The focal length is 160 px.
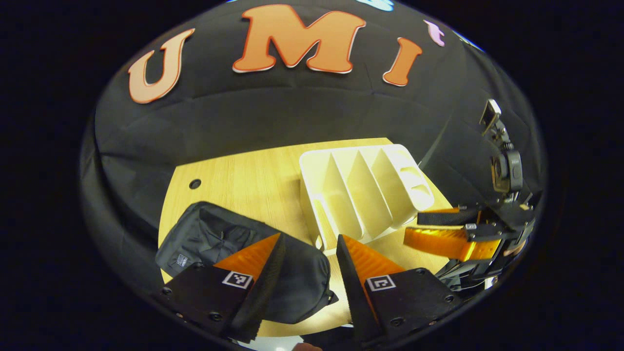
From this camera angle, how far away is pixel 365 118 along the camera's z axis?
61.5cm

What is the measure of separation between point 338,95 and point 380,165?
32.4cm

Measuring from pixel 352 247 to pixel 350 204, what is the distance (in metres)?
0.216

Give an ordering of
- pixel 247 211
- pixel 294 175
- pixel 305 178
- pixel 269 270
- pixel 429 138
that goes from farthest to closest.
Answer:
pixel 429 138 → pixel 294 175 → pixel 247 211 → pixel 305 178 → pixel 269 270

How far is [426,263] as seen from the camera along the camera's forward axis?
1.051ft

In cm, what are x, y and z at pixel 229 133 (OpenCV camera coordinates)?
(-31.2, -20.0, 51.7)

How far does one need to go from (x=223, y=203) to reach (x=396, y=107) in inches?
33.12

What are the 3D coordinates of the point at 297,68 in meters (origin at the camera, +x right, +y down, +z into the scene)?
(-0.040, -0.385, 0.360)

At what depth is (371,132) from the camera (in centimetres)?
69.3

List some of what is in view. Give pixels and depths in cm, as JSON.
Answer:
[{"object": "round wooden table", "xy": [243, 176], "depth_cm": 54.9}, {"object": "cream bookshelf", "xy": [366, 189], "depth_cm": 40.3}, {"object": "black schoolbag", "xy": [229, 249], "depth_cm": 31.7}]

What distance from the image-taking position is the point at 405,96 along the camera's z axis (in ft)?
1.679

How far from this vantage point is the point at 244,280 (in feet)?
0.208

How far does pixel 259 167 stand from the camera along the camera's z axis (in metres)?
0.582

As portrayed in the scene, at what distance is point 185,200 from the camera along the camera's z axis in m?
0.447

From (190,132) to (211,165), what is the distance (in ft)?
0.653

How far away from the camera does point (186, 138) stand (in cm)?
45.2

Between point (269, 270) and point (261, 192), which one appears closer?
point (269, 270)

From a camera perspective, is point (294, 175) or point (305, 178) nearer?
point (305, 178)
